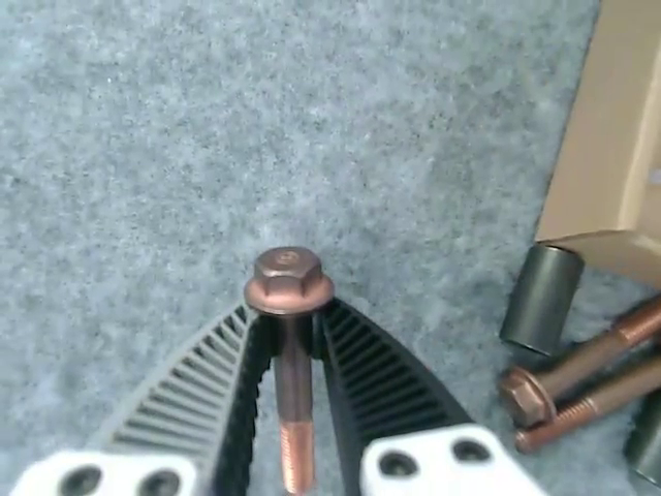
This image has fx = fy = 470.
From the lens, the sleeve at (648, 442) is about 0.157 metres away.
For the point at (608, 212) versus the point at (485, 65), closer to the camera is the point at (608, 212).
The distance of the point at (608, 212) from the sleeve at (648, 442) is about 0.084 metres.
